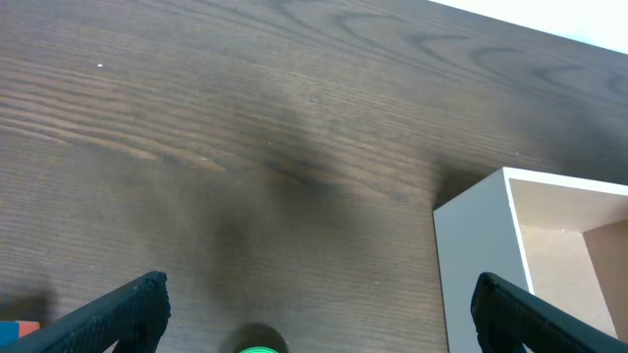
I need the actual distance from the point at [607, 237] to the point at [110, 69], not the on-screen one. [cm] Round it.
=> about 54 centimetres
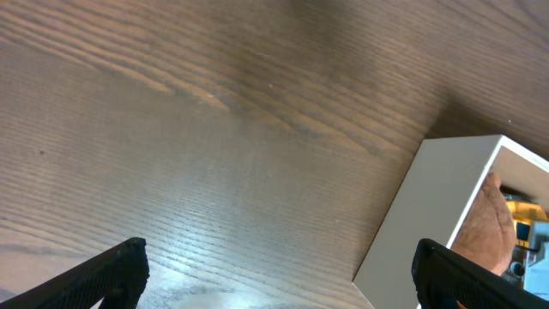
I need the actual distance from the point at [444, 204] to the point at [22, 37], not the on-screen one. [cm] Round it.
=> about 43 centimetres
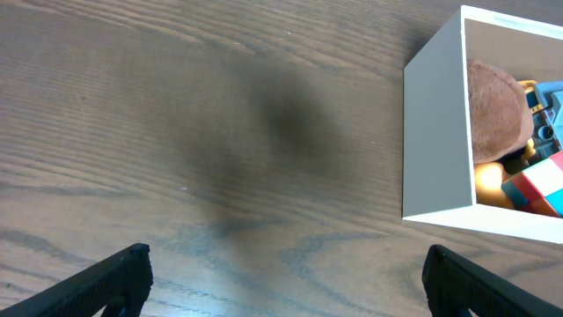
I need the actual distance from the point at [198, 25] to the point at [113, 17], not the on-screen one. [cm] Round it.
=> about 9 centimetres
